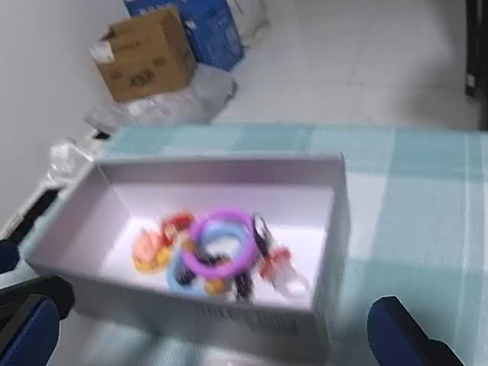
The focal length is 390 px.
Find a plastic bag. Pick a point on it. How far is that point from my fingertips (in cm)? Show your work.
Where the fingertips would meet: pixel (218, 295), depth ≈ 12.9 cm
Plastic bag: pixel (196, 104), depth ≈ 114.2 cm
Ahead = object depth − fingertip depth = 114.2 − 12.9 = 101.3 cm
Right of the fingertips ≈ -5.7 cm
Down from the fingertips ≈ -29.2 cm
Distance = √(ahead² + right² + down²) = √(101.3² + (-5.7)² + (-29.2)²) = 105.6 cm
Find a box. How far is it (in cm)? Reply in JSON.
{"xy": [143, 55], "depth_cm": 109.5}
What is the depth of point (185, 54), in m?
1.16
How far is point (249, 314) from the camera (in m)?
0.16
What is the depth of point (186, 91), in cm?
115.1
